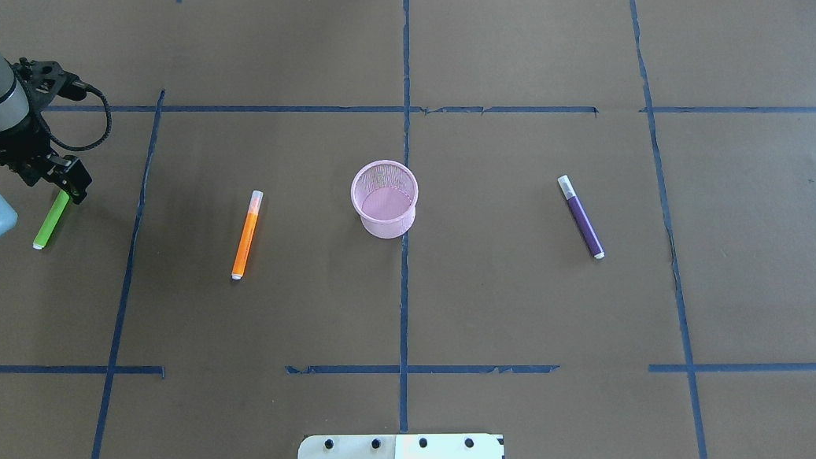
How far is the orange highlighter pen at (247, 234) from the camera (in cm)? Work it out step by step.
Physical size ≈ 13.6 cm
Edges: (235, 279), (259, 190)
Size in pixels = √((259 − 235)² + (279 − 190)²) = 92 px
Focal length ≈ 550 px
Depth = focal length × physical size / size in pixels = 550 × 13.6 / 92 = 81.3 cm
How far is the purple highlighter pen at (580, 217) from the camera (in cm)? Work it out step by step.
Physical size ≈ 13.6 cm
Edges: (561, 176), (600, 258)
Size in pixels = √((600 − 561)² + (258 − 176)²) = 91 px
Depth = focal length × physical size / size in pixels = 550 × 13.6 / 91 = 82.2 cm
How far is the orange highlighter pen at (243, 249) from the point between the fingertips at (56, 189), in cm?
29.9
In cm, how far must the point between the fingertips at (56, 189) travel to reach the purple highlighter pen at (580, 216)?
78.4
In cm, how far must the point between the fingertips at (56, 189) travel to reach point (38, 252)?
9.4
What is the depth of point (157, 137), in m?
0.876
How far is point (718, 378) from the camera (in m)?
0.758
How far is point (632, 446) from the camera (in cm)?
72.6
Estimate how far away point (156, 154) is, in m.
0.862
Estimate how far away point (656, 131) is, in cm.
88.9
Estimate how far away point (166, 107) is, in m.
0.895
